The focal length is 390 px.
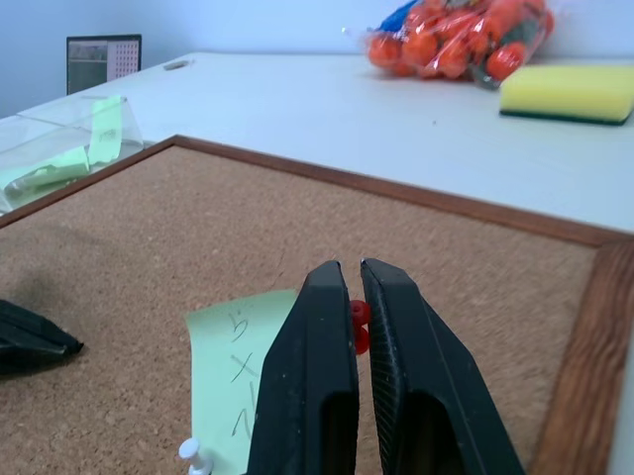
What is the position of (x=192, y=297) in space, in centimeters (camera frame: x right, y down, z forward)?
(-6.0, 3.1, 19.8)

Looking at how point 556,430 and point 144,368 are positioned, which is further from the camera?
point 144,368

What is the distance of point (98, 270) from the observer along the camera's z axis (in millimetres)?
228

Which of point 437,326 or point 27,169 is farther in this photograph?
point 27,169

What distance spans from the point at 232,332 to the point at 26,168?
0.314 metres

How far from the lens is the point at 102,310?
7.83 inches

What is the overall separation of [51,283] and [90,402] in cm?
10.1

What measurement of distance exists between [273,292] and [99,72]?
984mm

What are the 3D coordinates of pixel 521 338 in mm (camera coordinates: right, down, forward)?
(83, 40, 153)

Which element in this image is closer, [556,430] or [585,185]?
[556,430]

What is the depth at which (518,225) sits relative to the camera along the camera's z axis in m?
0.208

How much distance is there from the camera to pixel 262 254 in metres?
0.219

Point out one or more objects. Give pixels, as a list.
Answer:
- red pushpin (358, 315)

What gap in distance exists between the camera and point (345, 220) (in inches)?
9.29

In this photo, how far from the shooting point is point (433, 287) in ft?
0.595

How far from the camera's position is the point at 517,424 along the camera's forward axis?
126mm

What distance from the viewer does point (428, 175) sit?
0.953 feet

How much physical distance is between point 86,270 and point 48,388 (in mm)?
83
